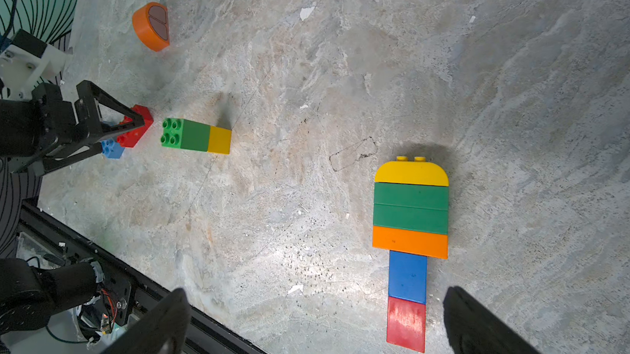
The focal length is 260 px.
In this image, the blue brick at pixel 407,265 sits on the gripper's right.
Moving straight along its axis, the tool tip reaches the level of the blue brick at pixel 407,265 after 10.5 centimetres.
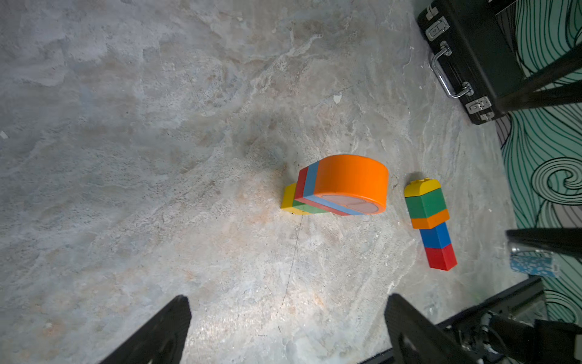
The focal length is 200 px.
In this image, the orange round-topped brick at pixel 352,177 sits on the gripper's right.
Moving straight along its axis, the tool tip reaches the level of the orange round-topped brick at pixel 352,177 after 8.1 centimetres.
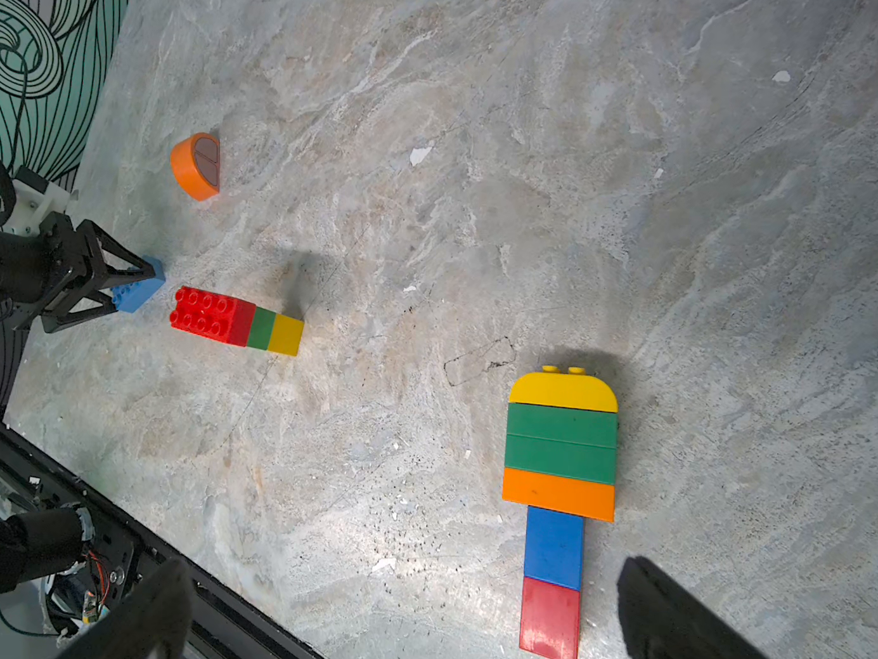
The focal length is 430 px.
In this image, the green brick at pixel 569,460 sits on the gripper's right.
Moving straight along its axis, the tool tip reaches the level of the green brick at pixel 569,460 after 14.0 centimetres.
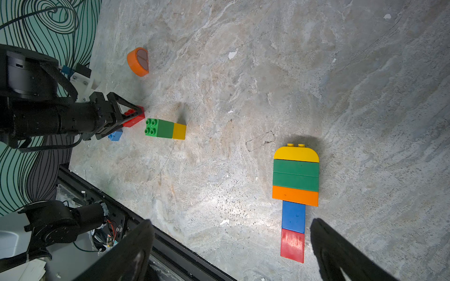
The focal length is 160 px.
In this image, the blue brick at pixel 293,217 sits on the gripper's right.
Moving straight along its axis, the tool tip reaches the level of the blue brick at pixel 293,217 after 10.1 centimetres.
